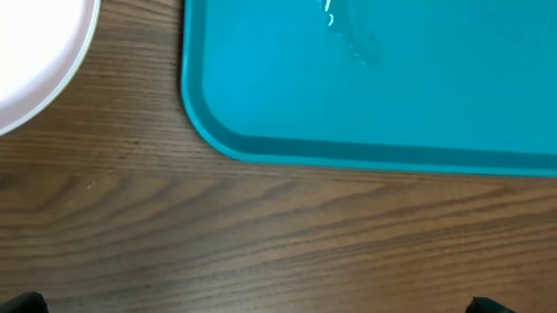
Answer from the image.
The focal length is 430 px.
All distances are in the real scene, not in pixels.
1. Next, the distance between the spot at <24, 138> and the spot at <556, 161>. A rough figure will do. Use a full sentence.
The real-world distance between the spot at <24, 138> and the spot at <556, 161> is approximately 384 millimetres.
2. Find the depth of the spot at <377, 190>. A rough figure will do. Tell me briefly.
The spot at <377, 190> is at a depth of 312 millimetres.
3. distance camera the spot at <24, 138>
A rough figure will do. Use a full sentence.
Seen from the camera, the spot at <24, 138> lies at a depth of 242 millimetres.
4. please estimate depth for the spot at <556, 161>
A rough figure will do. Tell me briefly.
The spot at <556, 161> is at a depth of 348 millimetres.
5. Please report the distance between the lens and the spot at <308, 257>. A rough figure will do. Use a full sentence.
The camera sees the spot at <308, 257> at a depth of 304 millimetres.
